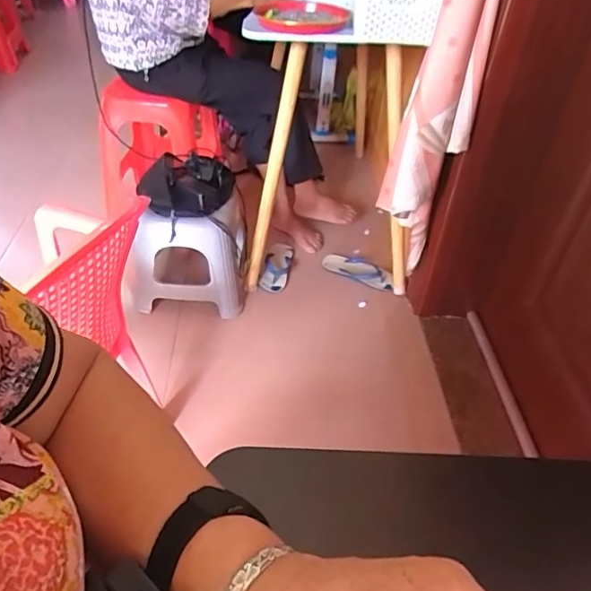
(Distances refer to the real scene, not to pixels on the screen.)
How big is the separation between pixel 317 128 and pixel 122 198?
1191mm

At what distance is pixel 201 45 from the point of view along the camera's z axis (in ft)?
4.90

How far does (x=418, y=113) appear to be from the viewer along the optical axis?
113.3 centimetres

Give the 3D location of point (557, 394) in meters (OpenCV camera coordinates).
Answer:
(0.651, 0.246, 1.320)

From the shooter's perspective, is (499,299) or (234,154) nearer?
(499,299)

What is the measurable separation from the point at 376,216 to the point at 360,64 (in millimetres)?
820

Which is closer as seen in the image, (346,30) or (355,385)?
(346,30)

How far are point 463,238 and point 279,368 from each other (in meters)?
0.62

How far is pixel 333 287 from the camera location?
1.66 meters

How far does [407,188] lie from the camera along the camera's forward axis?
127.9 cm

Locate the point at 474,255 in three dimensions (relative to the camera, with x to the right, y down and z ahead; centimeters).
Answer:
(48.4, -10.9, 142.8)

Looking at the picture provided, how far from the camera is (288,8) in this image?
1271 mm

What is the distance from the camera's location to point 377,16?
3.758ft

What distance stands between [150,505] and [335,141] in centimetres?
239.4

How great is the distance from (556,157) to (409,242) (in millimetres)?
491

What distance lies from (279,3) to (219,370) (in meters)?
0.98

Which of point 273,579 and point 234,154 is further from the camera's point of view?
point 234,154

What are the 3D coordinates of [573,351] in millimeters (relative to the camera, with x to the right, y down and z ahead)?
(640, 129, 1226)

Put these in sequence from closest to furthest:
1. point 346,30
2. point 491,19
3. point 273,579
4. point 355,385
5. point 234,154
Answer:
point 273,579
point 491,19
point 346,30
point 355,385
point 234,154

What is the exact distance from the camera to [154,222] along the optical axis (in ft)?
4.42

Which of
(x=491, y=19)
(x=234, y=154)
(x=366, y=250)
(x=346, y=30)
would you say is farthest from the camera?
(x=234, y=154)

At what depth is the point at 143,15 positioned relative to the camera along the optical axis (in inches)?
50.98

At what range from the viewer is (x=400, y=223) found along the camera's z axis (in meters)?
1.47
